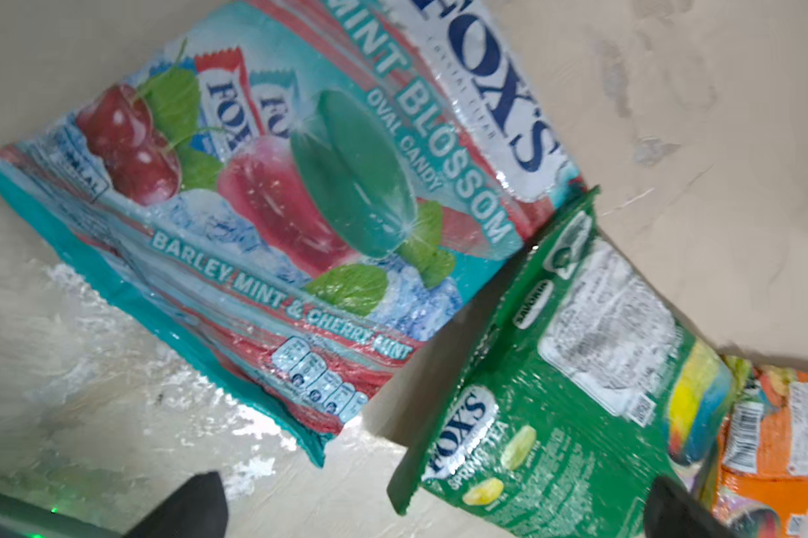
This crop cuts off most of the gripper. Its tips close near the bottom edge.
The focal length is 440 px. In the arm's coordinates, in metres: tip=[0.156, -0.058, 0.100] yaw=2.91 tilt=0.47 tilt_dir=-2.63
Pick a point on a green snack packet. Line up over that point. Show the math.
Green snack packet: at (589, 403)
Where the gripper would land: (361, 375)
Error right in the picture ≈ 0.095 m
Error up in the picture ≈ -0.023 m
Picture right, in the arm's axes = (cos(yaw), sin(yaw)) = (cos(2.91), sin(2.91)) = (-0.973, 0.230)
Picture up, in the arm's axes = (-sin(yaw), cos(yaw)) = (-0.230, -0.973)
Move = error right · picture right + error up · picture up = 0.095 · (-0.973, 0.230) + (-0.023) · (-0.230, -0.973) = (-0.087, 0.044) m
Goal = tip + move = (0.156, -0.058) + (-0.087, 0.044) = (0.069, -0.014) m
Length of the move = √((-0.087)² + 0.044²) = 0.097 m
Lined up before the move (within 0.02 m)? 0.097 ≥ 0.02, so no
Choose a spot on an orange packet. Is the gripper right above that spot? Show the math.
Orange packet: at (797, 441)
Where the gripper would land: (361, 375)
Error right in the picture ≈ 0.247 m
Error up in the picture ≈ -0.073 m
Picture right, in the arm's axes = (cos(yaw), sin(yaw)) = (cos(2.91), sin(2.91)) = (-0.973, 0.230)
Picture up, in the arm's axes = (-sin(yaw), cos(yaw)) = (-0.230, -0.973)
Move = error right · picture right + error up · picture up = 0.247 · (-0.973, 0.230) + (-0.073) · (-0.230, -0.973) = (-0.224, 0.128) m
Goal = tip + move = (0.156, -0.058) + (-0.224, 0.128) = (-0.068, 0.070) m
Length of the move = √((-0.224)² + 0.128²) = 0.258 m
Lined up (within 0.02 m)? 0.258 ≥ 0.02, so no
